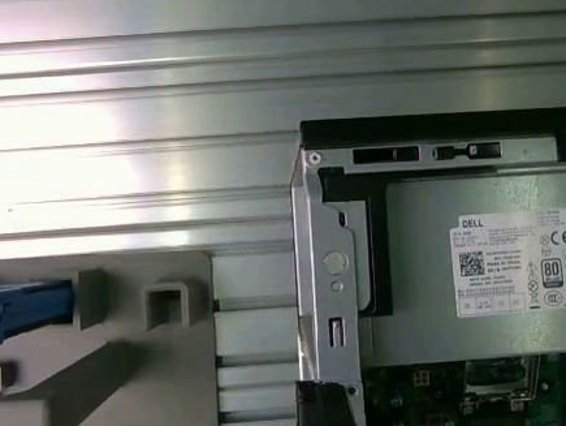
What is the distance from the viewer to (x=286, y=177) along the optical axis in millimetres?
376

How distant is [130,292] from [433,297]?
0.752 feet

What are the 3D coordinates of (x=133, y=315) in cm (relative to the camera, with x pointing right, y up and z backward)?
(-10.6, -7.3, -36.4)

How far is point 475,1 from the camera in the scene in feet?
1.256

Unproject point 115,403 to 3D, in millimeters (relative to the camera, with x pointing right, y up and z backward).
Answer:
(-118, -133, -361)

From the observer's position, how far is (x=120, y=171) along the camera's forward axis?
0.375 meters

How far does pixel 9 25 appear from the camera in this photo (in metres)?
0.380

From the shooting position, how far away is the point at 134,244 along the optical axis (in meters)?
0.373

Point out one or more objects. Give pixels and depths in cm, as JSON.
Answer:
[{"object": "fixture", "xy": [133, 344], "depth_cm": 36.3}]

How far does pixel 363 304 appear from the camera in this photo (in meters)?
0.201

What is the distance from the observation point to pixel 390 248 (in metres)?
0.214

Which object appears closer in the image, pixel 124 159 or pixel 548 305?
pixel 548 305

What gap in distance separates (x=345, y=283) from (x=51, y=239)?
25.9cm

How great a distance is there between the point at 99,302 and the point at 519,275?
26.9cm

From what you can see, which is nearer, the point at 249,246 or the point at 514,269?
the point at 514,269

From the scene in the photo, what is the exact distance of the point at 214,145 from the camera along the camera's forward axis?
0.377 m

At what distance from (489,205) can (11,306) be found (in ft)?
0.753

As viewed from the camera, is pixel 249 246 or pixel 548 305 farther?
pixel 249 246
